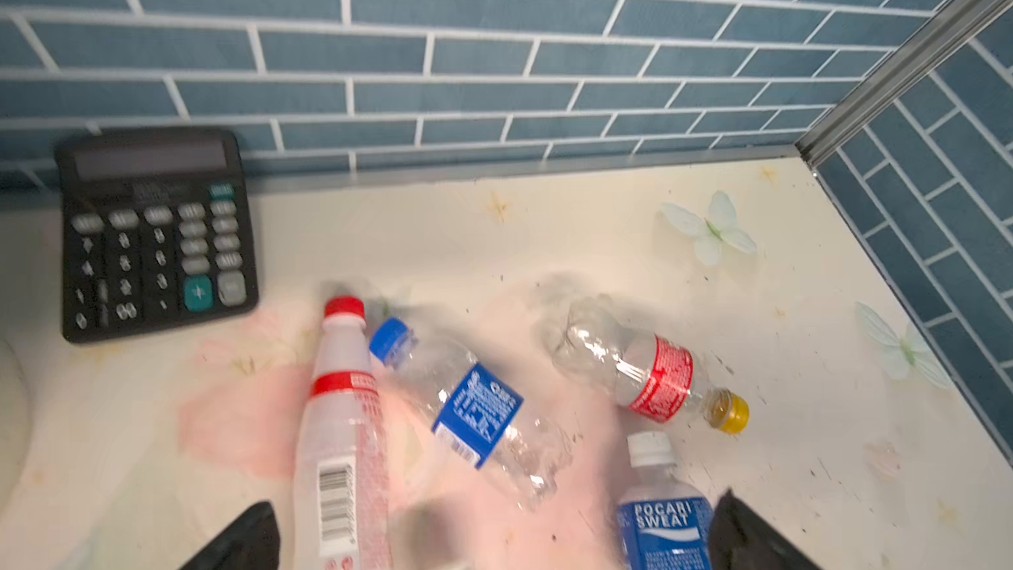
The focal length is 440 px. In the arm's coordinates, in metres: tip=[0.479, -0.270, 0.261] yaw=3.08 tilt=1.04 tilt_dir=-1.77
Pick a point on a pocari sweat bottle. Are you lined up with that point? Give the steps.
Pocari sweat bottle: pixel (492, 427)
Where the gripper would land, going straight down: (401, 549)
Error right in the picture ≈ 0.046 m
Error up in the picture ≈ 0.061 m
Picture right, in the arm's axes = (cos(yaw), sin(yaw)) = (cos(3.08), sin(3.08)) = (-0.998, 0.062)
Picture up, in the arm's axes = (-sin(yaw), cos(yaw)) = (-0.062, -0.998)
Move = error right × picture right + error up × picture up = 0.046 × (-0.998, 0.062) + 0.061 × (-0.062, -0.998) = (-0.050, -0.058) m
Goal = tip + move = (0.479, -0.270) + (-0.050, -0.058) = (0.429, -0.328) m
Distance to move = √((-0.050)² + (-0.058)²) = 0.077 m
Lined up (within 0.02 m)? 0.077 ≥ 0.02, so no
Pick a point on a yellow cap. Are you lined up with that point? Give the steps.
Yellow cap: pixel (740, 414)
Where the gripper would land, going straight down: (401, 549)
Error right in the picture ≈ 0.252 m
Error up in the picture ≈ 0.083 m
Picture right, in the arm's axes = (cos(yaw), sin(yaw)) = (cos(3.08), sin(3.08)) = (-0.998, 0.062)
Picture up, in the arm's axes = (-sin(yaw), cos(yaw)) = (-0.062, -0.998)
Move = error right × picture right + error up × picture up = 0.252 × (-0.998, 0.062) + 0.083 × (-0.062, -0.998) = (-0.257, -0.067) m
Goal = tip + move = (0.479, -0.270) + (-0.257, -0.067) = (0.222, -0.337) m
Distance to move = √((-0.257)² + (-0.067)²) = 0.266 m
Lined up (within 0.02 m)? 0.266 ≥ 0.02, so no
